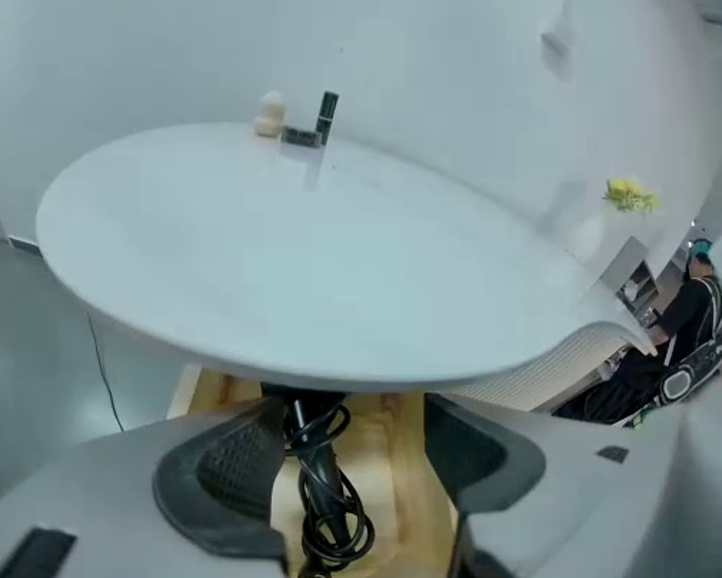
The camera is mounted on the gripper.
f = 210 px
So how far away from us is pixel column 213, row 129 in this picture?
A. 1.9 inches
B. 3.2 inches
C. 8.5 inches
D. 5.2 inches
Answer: C.
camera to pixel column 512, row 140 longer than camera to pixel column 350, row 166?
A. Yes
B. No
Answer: A.
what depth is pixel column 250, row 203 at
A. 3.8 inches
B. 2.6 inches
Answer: A.
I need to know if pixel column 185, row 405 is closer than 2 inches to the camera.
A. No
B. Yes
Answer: A.
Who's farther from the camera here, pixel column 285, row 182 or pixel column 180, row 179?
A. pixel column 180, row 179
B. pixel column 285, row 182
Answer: B.
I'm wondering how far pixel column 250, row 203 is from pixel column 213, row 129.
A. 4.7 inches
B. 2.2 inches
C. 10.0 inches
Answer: C.
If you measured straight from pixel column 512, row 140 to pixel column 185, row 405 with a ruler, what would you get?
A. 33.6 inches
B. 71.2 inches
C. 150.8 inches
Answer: A.
